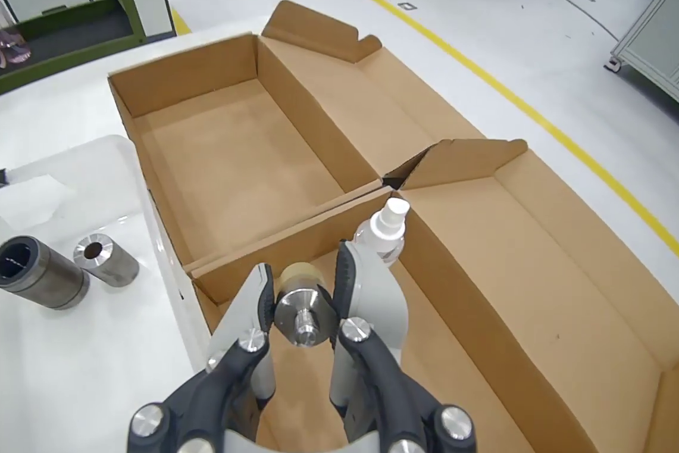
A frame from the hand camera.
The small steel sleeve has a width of 3.8 cm.
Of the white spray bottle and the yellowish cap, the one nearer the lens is the yellowish cap.
